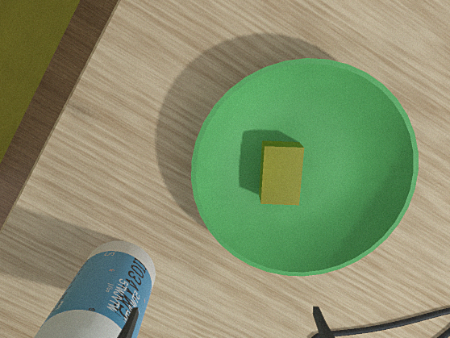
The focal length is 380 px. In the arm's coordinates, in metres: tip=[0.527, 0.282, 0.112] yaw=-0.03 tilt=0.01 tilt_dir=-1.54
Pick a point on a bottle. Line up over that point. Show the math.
Bottle: pixel (100, 299)
Going straight down, the gripper lands at: (225, 207)
Offset right in the image ~ -0.069 m
Offset up in the image ~ -0.032 m
Image right, in the arm's axes = (cos(yaw), sin(yaw)) = (cos(-0.03), sin(-0.03)) = (1.000, -0.030)
Image up, in the arm's axes = (-sin(yaw), cos(yaw)) = (0.030, 1.000)
Move = offset right * image right + offset up * image up = -0.069 * (1.000, -0.030) + (-0.032) * (0.030, 1.000) = (-0.070, -0.030) m
Goal = tip + move = (0.527, 0.282) + (-0.070, -0.030) = (0.457, 0.252) m
Length of the move = sqrt((-0.070)**2 + (-0.030)**2) = 0.076 m
Lined up before moving (within 0.02 m)? 0.076 >= 0.02, so no
